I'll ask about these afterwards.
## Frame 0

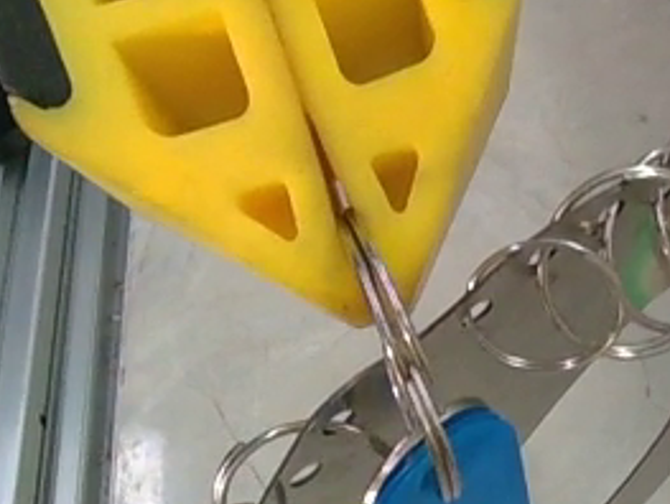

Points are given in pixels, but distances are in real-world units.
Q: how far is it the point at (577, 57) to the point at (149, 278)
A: Close to 6.5 in.
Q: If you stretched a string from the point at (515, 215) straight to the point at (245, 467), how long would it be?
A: About 4.4 in, straight-line.
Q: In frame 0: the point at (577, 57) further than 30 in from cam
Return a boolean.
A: False
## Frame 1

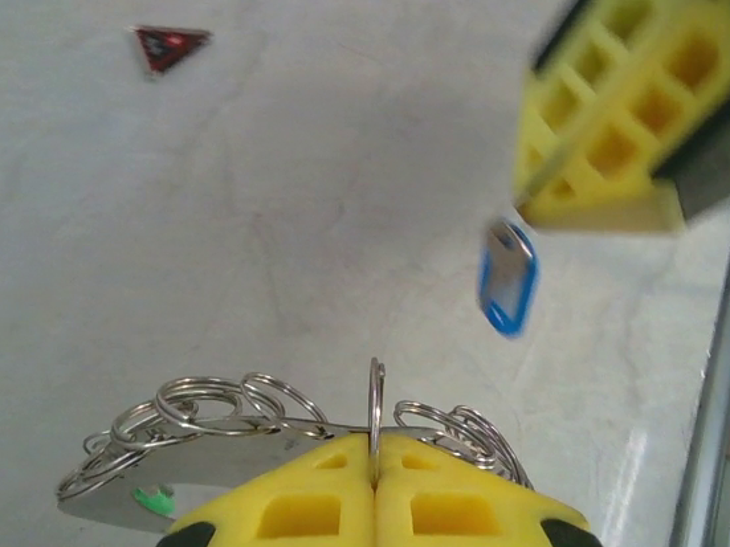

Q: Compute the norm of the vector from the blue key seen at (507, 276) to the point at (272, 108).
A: About 11.4 in apart.
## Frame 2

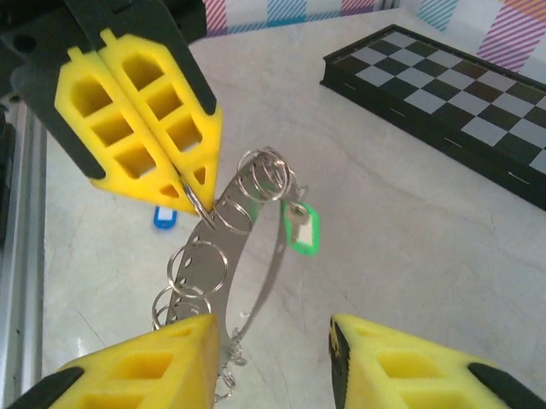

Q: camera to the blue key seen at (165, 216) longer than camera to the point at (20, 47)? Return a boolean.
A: True
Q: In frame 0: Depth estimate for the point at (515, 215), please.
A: Roughly 12.6 in from the viewpoint.
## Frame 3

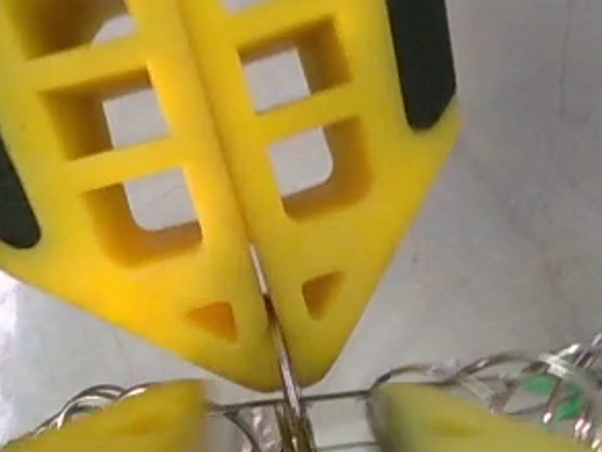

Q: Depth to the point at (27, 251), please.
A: 3.3 in, roughly.
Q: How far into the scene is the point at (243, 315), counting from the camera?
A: Somewhere near 3.6 in.
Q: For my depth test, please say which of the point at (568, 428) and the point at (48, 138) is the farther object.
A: The point at (568, 428) is further away.
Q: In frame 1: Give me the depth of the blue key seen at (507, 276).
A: Approximately 6.3 in.
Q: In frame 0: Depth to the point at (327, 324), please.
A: Close to 12.2 in.
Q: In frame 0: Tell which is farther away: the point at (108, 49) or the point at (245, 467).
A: The point at (245, 467), it's more distant.
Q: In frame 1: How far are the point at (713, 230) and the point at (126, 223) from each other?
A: roughly 15.3 in
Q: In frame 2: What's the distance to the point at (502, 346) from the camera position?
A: Somewhere near 10.9 in.
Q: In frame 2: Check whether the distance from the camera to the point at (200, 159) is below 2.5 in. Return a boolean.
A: False
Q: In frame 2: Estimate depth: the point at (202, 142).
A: 4.6 in or so.
